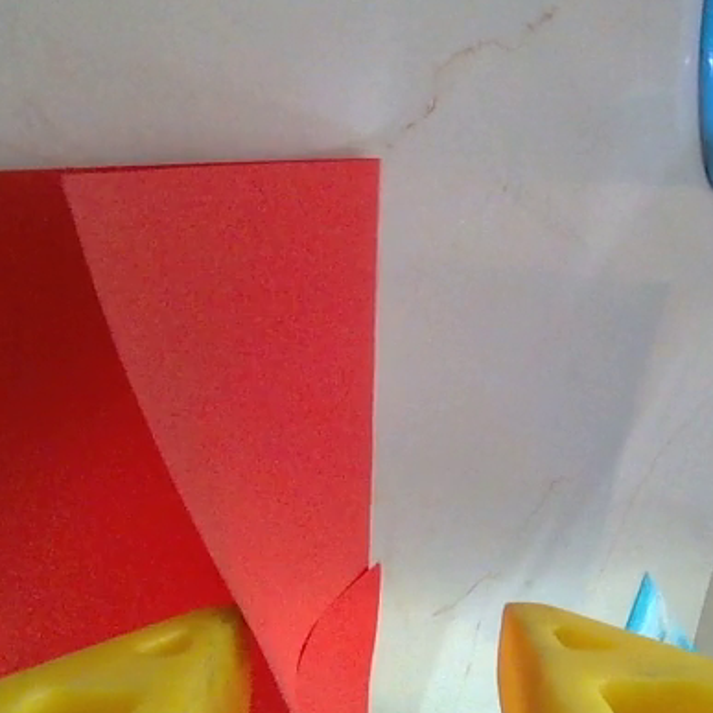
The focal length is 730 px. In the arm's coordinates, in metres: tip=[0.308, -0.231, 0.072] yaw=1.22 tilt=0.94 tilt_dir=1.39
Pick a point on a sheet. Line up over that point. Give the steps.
Sheet: pixel (140, 391)
Spot straight below the gripper: (128, 522)
Offset right in the picture ≈ 0.005 m
Offset up in the picture ≈ 0.023 m
Picture right, in the arm's axes = (cos(yaw), sin(yaw)) = (cos(1.22), sin(1.22)) = (0.344, 0.939)
Picture up, in the arm's axes = (-sin(yaw), cos(yaw)) = (-0.939, 0.344)
Move = offset right × picture right + offset up × picture up = 0.005 × (0.344, 0.939) + 0.023 × (-0.939, 0.344) = (-0.020, 0.013) m
Target = tip + move = (0.308, -0.231) + (-0.020, 0.013) = (0.288, -0.218) m
Length of the move = √((-0.020)² + 0.013²) = 0.024 m
Lined up before moving (within 0.02 m)? 0.024 ≥ 0.02, so no
